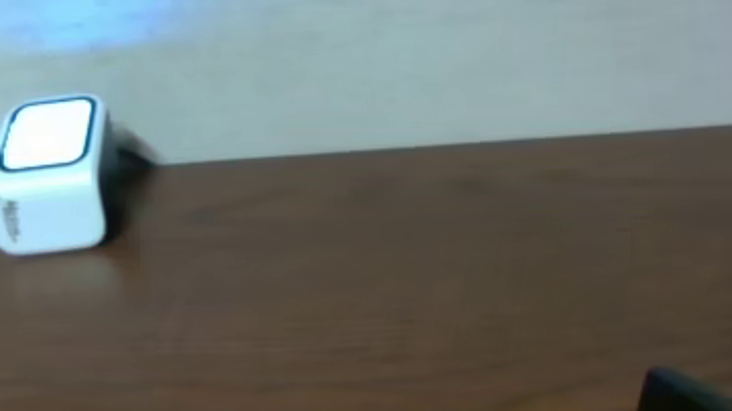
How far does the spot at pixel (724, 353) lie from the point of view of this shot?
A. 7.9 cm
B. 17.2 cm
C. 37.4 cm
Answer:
C
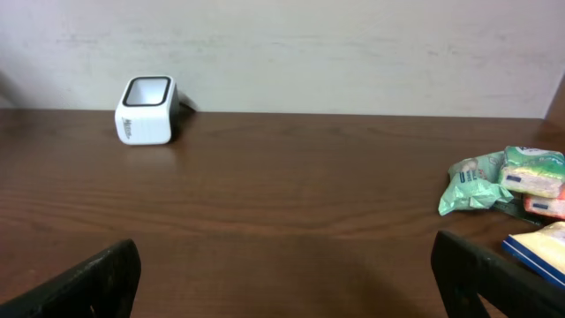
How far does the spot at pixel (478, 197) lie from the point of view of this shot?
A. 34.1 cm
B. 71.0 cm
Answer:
A
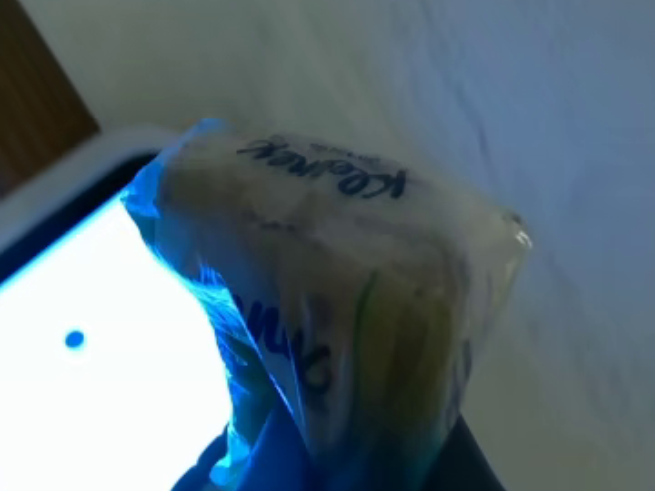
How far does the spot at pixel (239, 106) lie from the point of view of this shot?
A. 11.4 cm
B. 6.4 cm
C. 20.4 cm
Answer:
C
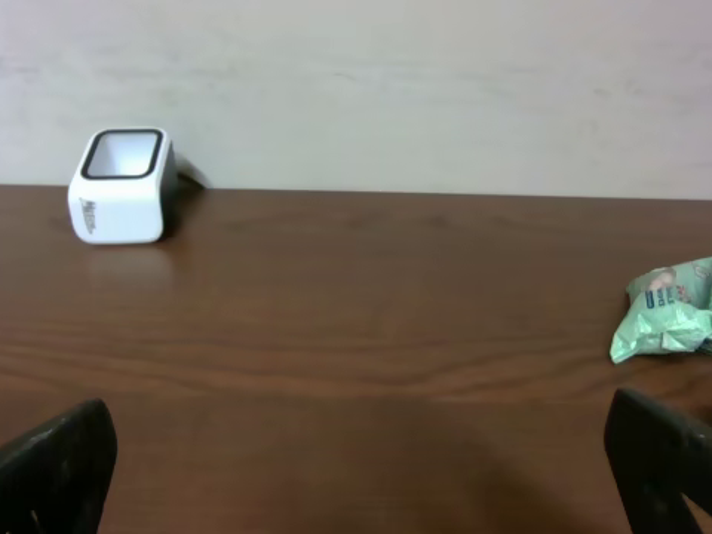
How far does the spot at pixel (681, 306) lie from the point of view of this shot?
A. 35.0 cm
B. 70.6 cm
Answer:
A
